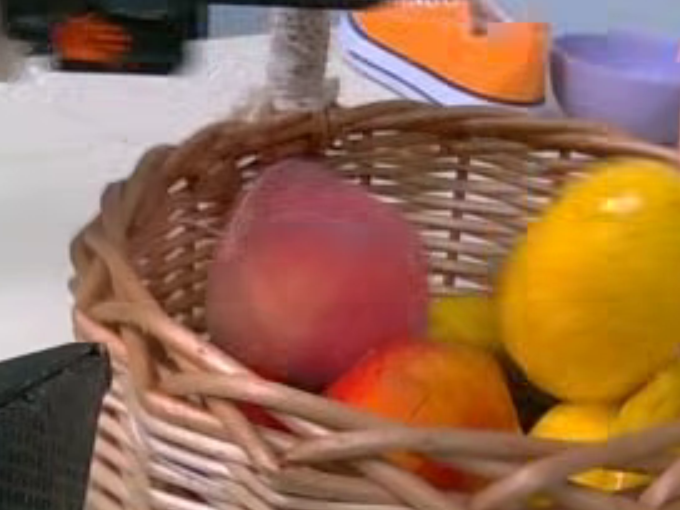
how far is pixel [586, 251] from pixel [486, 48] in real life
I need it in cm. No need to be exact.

41 cm

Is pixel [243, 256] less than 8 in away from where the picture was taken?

No.

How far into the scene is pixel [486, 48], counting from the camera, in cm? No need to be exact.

I'd estimate 65 cm.

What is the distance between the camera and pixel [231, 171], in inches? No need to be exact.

12 in from the camera.

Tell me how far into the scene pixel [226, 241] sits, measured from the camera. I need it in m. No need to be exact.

Pixel [226, 241] sits about 0.27 m away.

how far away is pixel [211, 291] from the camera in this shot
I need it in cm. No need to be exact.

It's about 27 cm away.

